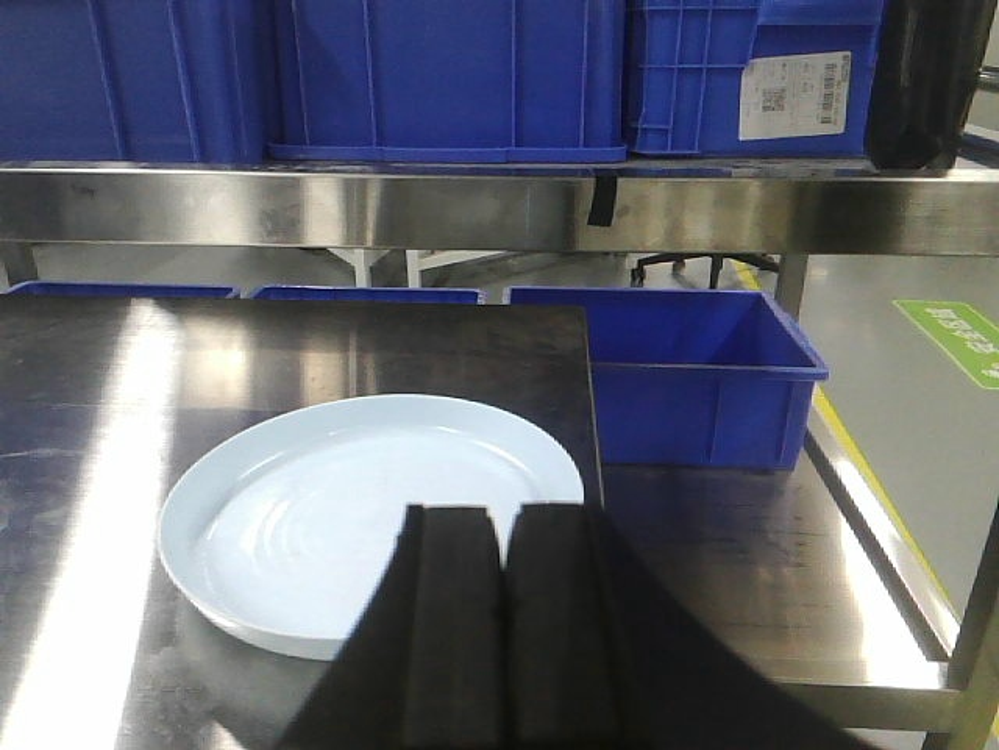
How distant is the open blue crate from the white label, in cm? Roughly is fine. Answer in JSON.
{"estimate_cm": 46}
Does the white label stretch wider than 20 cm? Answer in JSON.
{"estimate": false}
